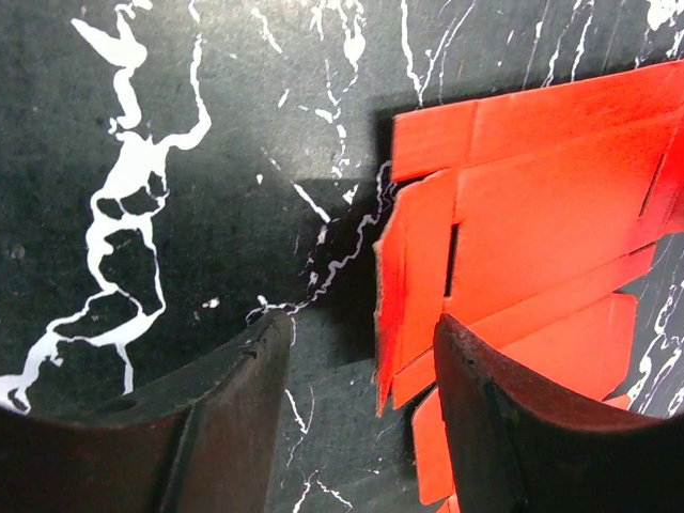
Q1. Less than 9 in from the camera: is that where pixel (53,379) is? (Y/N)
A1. Y

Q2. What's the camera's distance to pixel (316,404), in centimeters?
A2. approximately 17.8 cm

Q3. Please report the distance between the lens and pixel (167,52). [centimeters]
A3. approximately 10.4 cm

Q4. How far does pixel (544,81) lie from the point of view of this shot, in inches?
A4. approximately 6.3 in

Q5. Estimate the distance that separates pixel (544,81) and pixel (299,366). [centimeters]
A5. approximately 13.2 cm

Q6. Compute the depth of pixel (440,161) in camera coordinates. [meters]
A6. approximately 0.147 m

